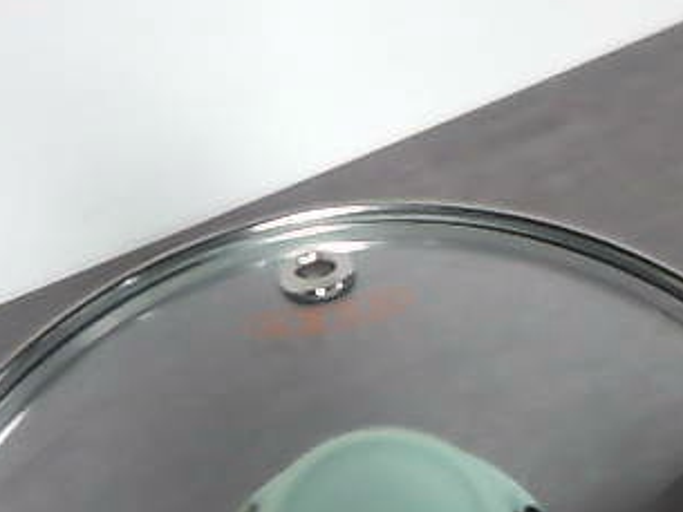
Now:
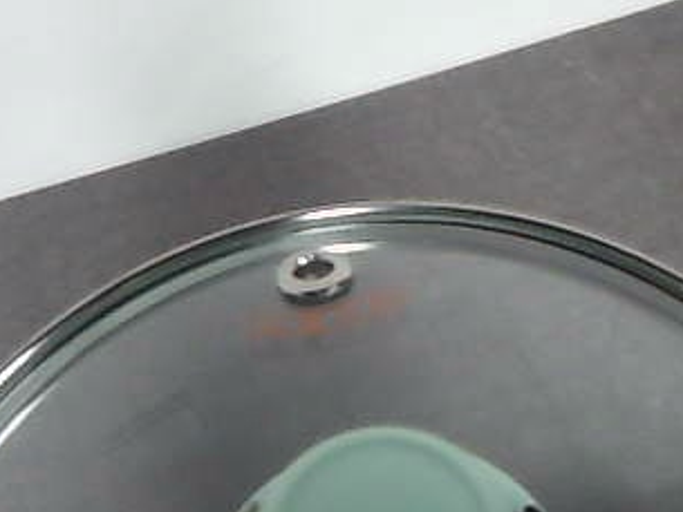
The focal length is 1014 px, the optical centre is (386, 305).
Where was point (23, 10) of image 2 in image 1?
out of view
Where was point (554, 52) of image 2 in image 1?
[393, 158]
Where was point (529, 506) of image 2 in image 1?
on the gripper
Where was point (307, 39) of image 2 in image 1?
[144, 174]
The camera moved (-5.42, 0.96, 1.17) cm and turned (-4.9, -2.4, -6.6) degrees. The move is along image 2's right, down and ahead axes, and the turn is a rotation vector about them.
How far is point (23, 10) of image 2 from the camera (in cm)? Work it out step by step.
Same point in image 1: out of view, so can't triangulate
Depth ≈ 45.2 cm
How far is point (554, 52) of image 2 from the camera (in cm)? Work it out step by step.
Same point in image 1: (393, 158)
Lens distortion: small
Without the rotation = (393, 158) rotated by (4.9, 2.4, 6.6) degrees = (458, 72)
Shift in x = 458 - 554 = -96 px
Pixels from centre = 458 - 386 = 72 px
Depth = (focal length · move right - pixels from centre · move ahead) / shift = (1014 · (-5.42) - 72 · 1.17) / (-96) = (-5495.88 - 84.24) / (-96) = -5580.12 / (-96) = 58.1 cm
